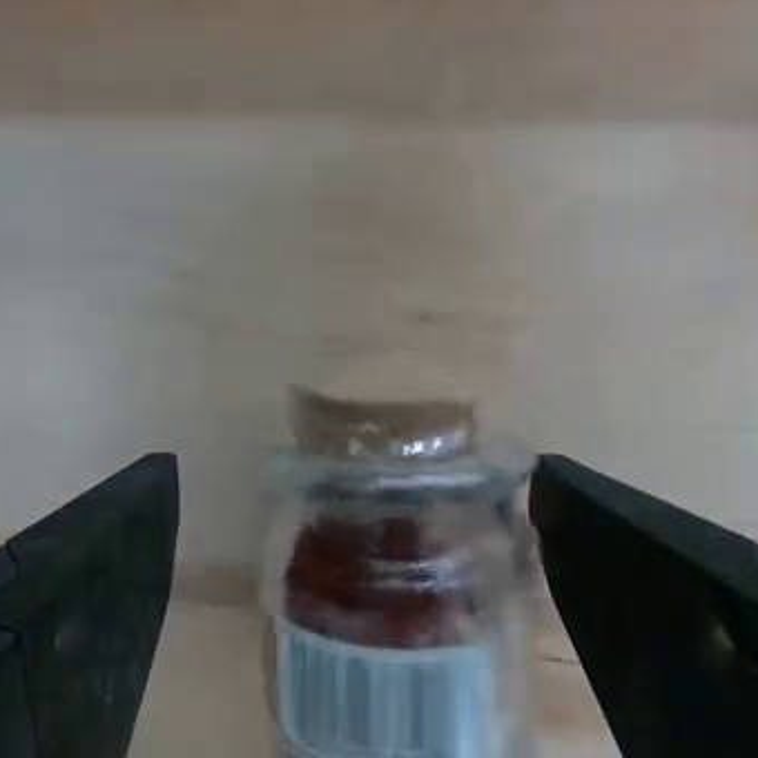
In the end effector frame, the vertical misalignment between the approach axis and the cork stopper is 0.003 meters up.
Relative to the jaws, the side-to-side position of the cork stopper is 0.007 meters right.
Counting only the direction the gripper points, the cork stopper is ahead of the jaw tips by 0.018 meters.
